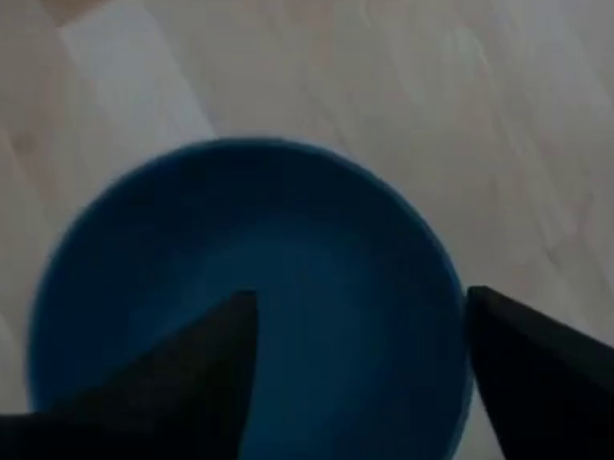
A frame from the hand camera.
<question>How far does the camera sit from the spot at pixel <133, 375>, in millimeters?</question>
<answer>67 millimeters.</answer>
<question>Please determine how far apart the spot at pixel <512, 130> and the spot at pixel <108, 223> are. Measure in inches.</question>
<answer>7 inches.</answer>
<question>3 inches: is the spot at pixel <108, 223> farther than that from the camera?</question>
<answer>Yes.</answer>
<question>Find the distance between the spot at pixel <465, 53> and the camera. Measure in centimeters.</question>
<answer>24 centimeters.</answer>
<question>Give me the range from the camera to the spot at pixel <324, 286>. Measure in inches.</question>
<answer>9 inches.</answer>
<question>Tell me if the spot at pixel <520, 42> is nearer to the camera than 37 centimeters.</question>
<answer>Yes.</answer>
